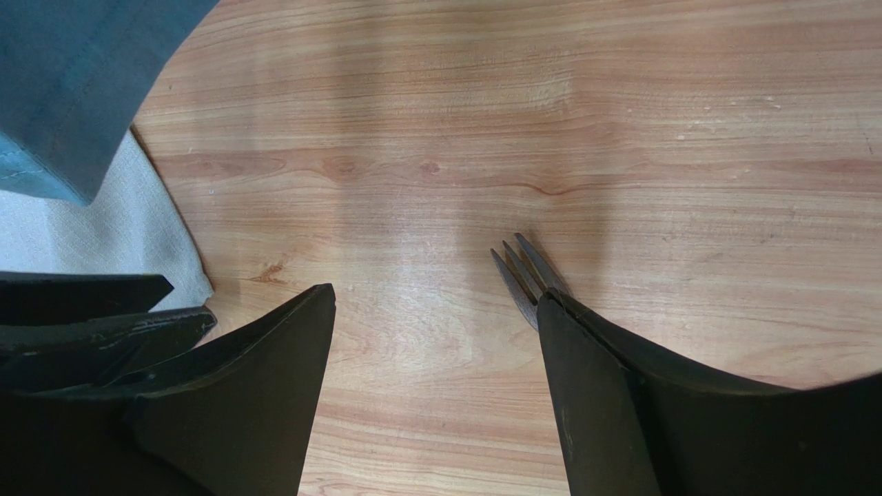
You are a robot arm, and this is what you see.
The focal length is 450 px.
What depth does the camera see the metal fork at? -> 21.4 cm
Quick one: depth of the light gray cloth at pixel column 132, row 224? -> 27.5 cm
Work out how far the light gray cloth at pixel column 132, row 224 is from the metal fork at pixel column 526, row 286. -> 24.3 cm
